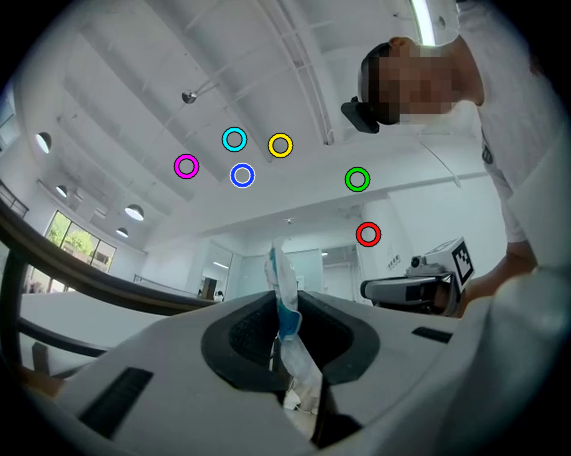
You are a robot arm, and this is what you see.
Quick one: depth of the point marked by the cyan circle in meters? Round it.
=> About 2.7 meters
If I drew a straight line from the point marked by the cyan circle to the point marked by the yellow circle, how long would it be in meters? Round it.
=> About 1.1 meters
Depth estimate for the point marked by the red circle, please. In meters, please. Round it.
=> About 3.5 meters
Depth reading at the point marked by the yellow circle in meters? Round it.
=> About 2.9 meters
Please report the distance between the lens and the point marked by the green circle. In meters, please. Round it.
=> About 1.8 meters
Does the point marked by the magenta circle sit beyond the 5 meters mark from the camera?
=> No
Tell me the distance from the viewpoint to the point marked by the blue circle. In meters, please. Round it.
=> About 3.3 meters
